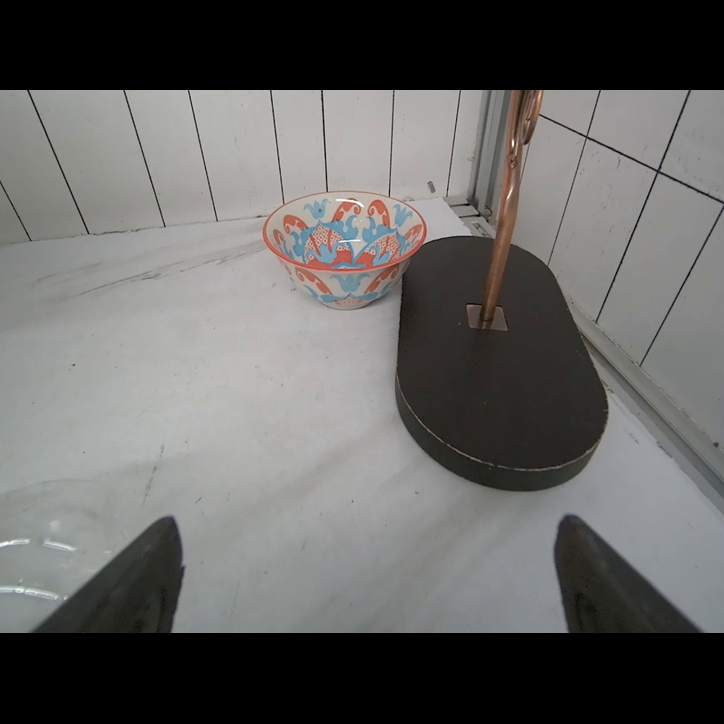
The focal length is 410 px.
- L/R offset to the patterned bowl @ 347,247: 24 millimeters left.
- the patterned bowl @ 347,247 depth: 367 millimeters.
